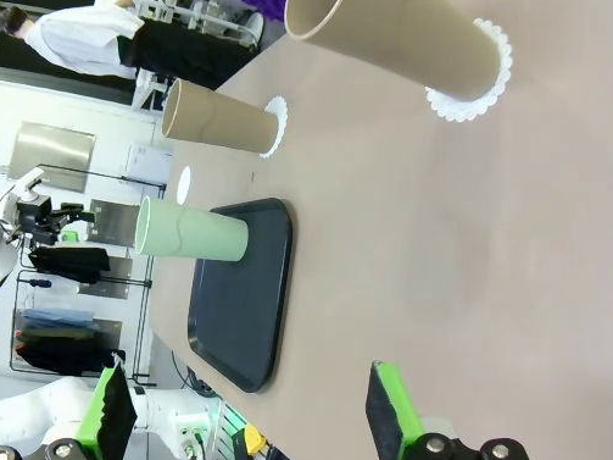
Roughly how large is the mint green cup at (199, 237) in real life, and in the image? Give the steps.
Actual size: about 17.2 cm
Edges: (136, 223), (246, 248)
Apparent size = sqrt((246 - 136)^2 + (248 - 223)^2) = 113 px
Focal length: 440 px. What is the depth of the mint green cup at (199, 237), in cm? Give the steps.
Depth = focal length * actual size / apparent size = 440 * 17.2 / 113 = 67.0 cm
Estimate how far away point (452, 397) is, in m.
0.30
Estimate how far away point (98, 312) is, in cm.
422.0
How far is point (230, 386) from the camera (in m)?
0.65
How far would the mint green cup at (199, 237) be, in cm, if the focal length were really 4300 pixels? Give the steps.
Depth = focal length * actual size / apparent size = 4300 * 17.2 / 113 = 654.5 cm
